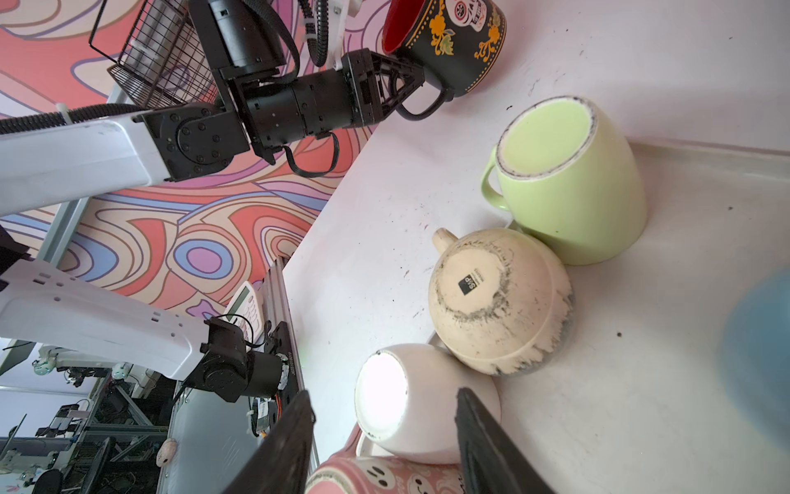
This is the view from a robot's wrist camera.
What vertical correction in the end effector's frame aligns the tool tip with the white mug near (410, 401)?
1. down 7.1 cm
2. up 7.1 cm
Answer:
1
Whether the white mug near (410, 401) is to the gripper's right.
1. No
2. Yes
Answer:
2
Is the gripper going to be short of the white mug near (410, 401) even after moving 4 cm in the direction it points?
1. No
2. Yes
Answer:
2
